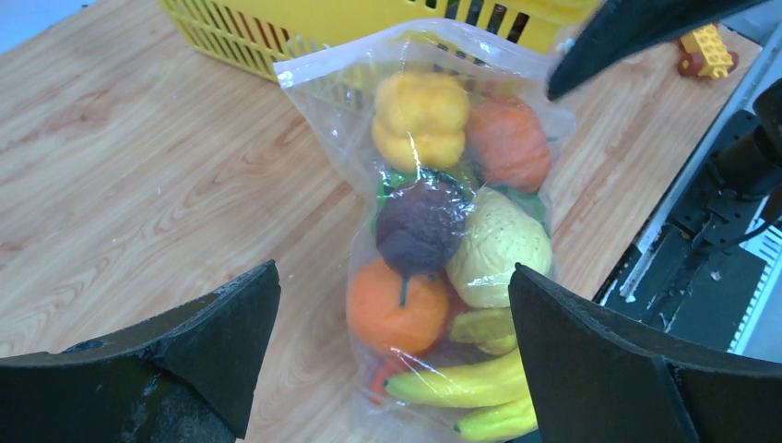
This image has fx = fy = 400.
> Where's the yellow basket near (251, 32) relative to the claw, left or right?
Left.
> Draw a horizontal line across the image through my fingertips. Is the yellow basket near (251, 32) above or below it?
Above.
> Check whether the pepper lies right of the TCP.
Yes.
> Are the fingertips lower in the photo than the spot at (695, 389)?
No.
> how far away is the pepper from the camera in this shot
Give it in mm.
265 mm.
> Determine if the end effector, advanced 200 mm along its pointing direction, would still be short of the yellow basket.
Yes.
